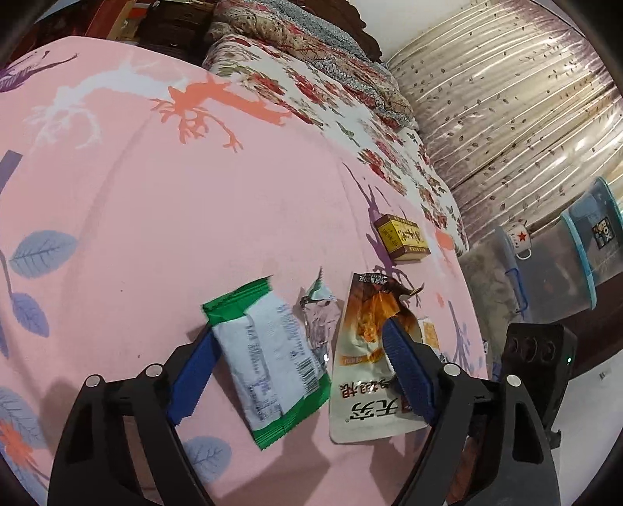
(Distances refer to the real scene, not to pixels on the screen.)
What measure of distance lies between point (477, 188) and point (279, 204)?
1.573 m

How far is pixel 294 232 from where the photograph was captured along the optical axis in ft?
0.649

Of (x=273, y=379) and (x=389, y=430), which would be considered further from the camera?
(x=389, y=430)

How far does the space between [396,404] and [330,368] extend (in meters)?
0.055

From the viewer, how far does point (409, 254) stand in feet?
0.993

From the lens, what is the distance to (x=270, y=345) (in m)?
0.114

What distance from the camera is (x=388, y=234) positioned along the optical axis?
0.298 meters

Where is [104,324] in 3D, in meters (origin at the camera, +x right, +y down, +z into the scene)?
(-0.096, 0.030, 0.082)

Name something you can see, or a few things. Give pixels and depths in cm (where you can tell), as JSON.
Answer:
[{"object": "striped curtain", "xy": [506, 105]}, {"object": "big pink sheet", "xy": [195, 218], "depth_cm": 14.2}, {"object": "flowery quilt", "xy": [333, 85], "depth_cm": 96.3}]

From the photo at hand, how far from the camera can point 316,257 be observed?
20.2cm

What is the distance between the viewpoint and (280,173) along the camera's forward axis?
0.226m

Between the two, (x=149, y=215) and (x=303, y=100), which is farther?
(x=303, y=100)

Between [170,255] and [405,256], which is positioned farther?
[405,256]

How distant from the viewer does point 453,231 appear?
1.065 metres

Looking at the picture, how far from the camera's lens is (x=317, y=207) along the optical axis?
23.9cm

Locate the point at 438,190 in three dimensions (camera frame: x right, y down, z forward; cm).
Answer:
(77.2, -41.4, 119.1)

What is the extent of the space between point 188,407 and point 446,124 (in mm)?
1956

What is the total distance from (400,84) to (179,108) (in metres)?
2.216
